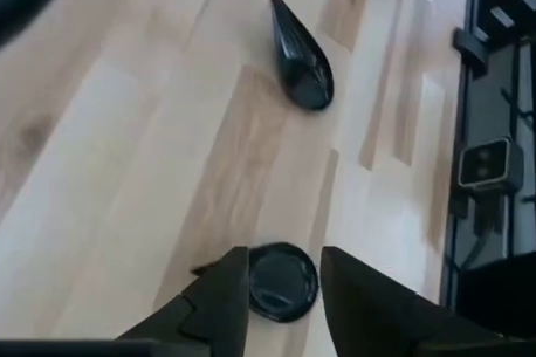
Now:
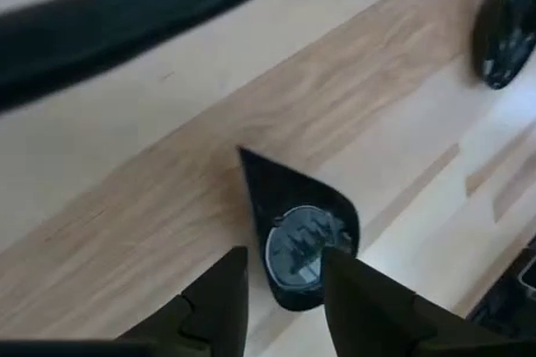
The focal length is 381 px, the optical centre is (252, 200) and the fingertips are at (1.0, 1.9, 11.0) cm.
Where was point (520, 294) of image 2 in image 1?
[469, 192]
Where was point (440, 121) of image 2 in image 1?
[309, 150]
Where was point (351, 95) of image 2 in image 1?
[240, 188]
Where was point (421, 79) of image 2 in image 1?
[276, 143]
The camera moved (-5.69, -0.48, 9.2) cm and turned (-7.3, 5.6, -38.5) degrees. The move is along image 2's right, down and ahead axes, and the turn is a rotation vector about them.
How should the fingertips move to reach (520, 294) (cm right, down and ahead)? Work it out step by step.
Same point in image 1: (469, 192)
Lens distortion: small
With the camera's turn undone = (469, 192) rotated by (7.3, -5.6, 38.5) degrees = (398, 266)
Parallax in x = 398 - 520 = -122 px
Pixels from centre = 398 - 252 = 146 px
Depth = (focal length * move right - pixels from centre * move ahead) / parallax = (381 * (-5.69) - 146 * 9.2) / (-122) = (-2167.89 - 1343.2) / (-122) = -3511.09 / (-122) = 28.8 cm
Right of the camera: about 20.5 cm
Down from the camera: about 7.2 cm
Offset = (right, down, depth) - fingertips = (20.5, 7.2, 28.8) - (1.0, 1.9, 11.0) = (19.5, 5.3, 17.8) cm
Between the fingers? no
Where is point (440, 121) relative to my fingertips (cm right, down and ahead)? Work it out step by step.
Same point in image 1: (309, 150)
Lens distortion: small
With the camera's turn undone = (309, 150) rotated by (7.3, -5.6, 38.5) degrees = (309, 139)
Parallax in x = 309 - 440 = -131 px
Pixels from centre = 309 - 252 = 57 px
Depth = (focal length * move right - pixels from centre * move ahead) / parallax = (381 * (-5.69) - 57 * 9.2) / (-131) = (-2167.89 - 524.4) / (-131) = -2692.29 / (-131) = 20.6 cm
Right of the camera = (x - centre x) * depth / focal length = (440 - 252) * 20.6 / 381 = 10.2 cm
Down from the camera = (y - centre y) * depth / focal length = (121 - 200) * 20.6 / 381 = -4.3 cm
Offset = (right, down, depth) - fingertips = (10.2, -4.3, 20.6) - (1.0, 1.9, 11.0) = (9.2, -6.2, 9.6) cm
Between the fingers? no
